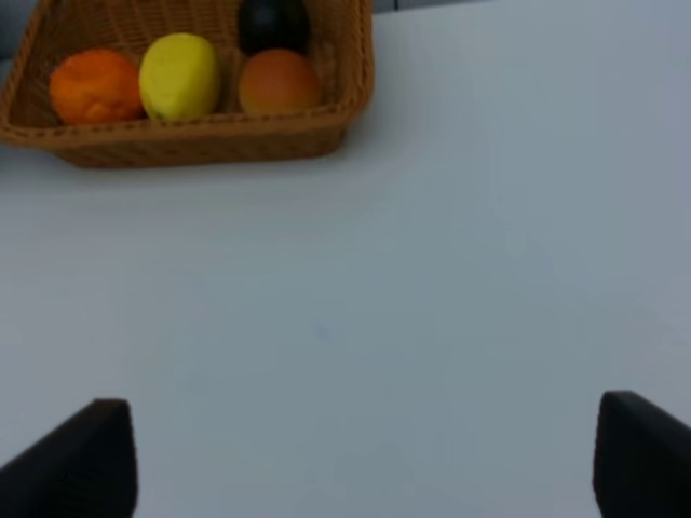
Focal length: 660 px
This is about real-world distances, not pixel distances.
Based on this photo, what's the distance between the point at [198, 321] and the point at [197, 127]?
135 millimetres
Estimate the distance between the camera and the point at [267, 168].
527 millimetres
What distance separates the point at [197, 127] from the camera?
463 millimetres
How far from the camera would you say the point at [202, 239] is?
494 millimetres
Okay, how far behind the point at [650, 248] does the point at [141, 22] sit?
136 millimetres
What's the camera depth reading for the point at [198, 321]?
456 millimetres
